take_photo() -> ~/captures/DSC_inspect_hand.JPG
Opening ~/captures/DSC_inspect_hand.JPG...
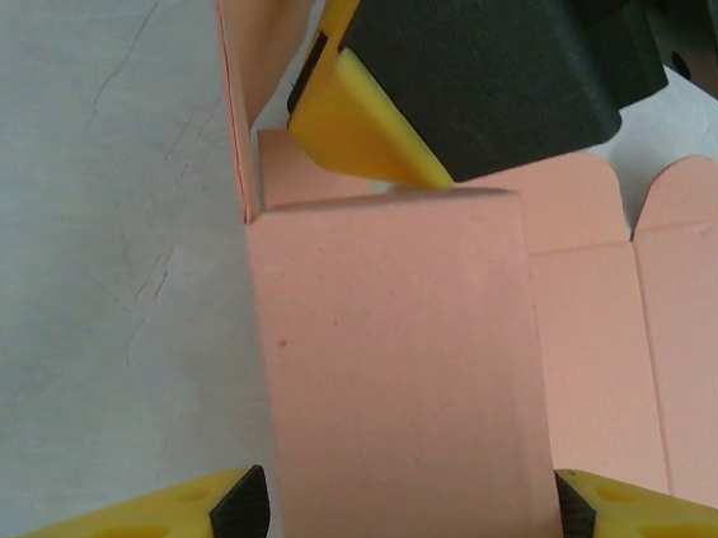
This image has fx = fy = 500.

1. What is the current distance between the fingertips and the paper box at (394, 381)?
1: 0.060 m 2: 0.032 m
2: 0.032 m
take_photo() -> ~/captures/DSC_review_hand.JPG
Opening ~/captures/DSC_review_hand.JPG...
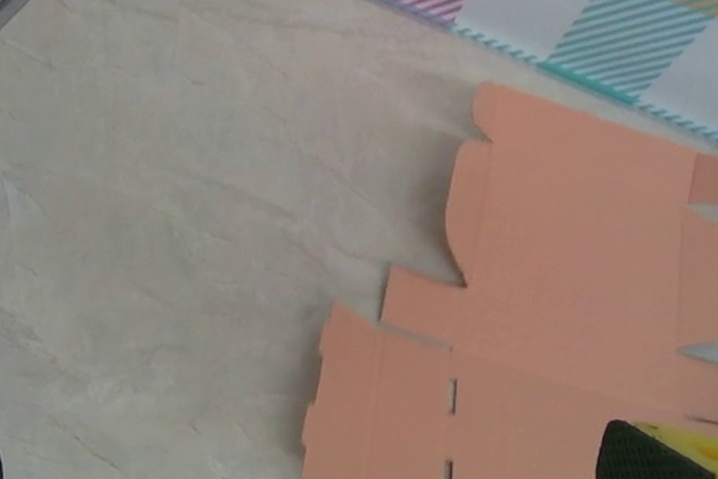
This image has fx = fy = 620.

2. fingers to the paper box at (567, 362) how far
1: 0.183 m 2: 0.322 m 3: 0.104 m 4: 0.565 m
2: 0.322 m
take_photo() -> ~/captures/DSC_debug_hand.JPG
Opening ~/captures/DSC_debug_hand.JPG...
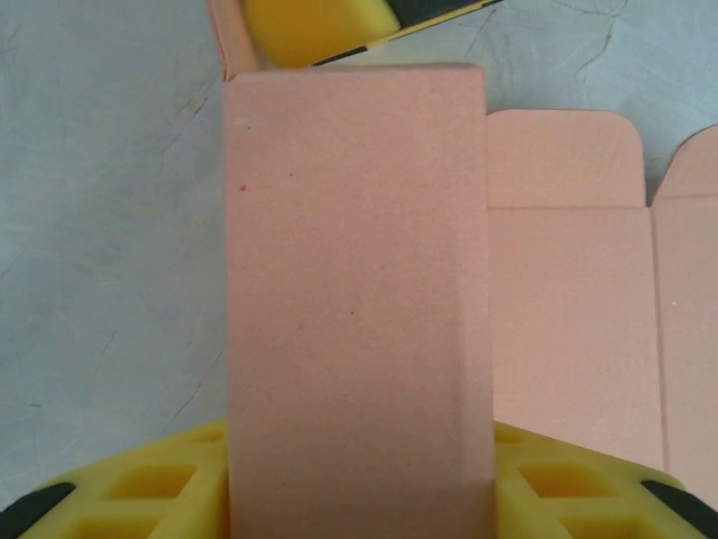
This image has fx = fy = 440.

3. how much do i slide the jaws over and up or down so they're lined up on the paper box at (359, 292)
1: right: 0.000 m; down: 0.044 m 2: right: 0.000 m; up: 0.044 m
2: right: 0.000 m; up: 0.044 m
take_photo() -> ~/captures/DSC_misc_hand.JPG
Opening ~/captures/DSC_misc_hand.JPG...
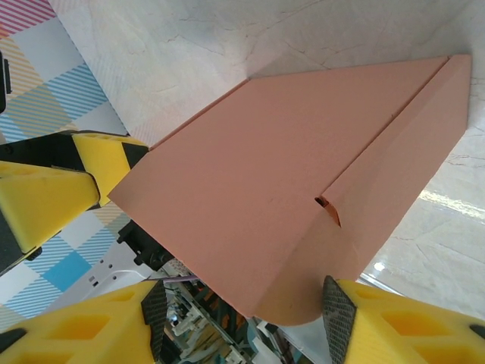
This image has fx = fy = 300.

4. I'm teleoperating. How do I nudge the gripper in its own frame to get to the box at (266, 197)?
right: 0.009 m; up: 0.017 m; forward: 0.032 m
